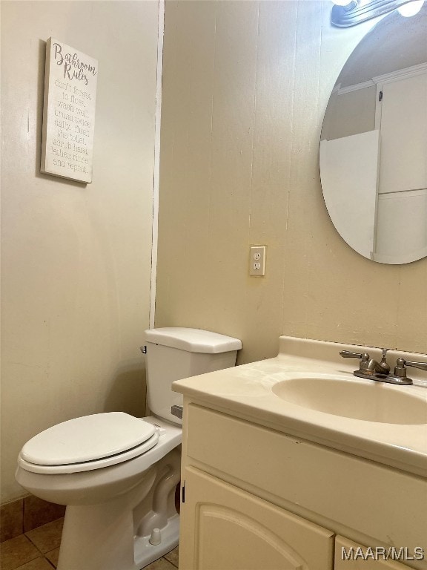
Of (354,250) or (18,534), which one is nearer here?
(354,250)

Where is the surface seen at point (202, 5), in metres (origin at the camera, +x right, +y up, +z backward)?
(-0.05, 1.19, -1.56)

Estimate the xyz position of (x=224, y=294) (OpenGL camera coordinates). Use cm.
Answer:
(5, -4, -144)

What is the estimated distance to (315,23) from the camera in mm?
1189

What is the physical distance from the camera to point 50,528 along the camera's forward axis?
139cm

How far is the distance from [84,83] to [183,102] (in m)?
0.42

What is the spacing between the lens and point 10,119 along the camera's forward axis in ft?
4.15

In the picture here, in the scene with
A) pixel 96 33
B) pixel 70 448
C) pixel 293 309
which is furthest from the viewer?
pixel 96 33

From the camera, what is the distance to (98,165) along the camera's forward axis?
1.53 meters

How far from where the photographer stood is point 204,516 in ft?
2.60

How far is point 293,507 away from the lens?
2.14 ft

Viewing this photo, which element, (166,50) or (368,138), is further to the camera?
(166,50)

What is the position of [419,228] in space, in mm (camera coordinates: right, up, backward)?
(557, 154, -987)

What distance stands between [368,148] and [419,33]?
306 mm

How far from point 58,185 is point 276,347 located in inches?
40.3

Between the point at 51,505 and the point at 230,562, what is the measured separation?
1001mm

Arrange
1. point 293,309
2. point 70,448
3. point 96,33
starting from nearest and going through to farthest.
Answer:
point 70,448
point 293,309
point 96,33

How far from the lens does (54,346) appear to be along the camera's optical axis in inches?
55.9

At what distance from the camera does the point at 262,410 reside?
0.68 metres

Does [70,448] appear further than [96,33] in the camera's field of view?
No

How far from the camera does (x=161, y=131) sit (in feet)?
5.67

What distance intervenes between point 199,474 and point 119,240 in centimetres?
110

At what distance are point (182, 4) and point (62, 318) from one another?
4.86 ft
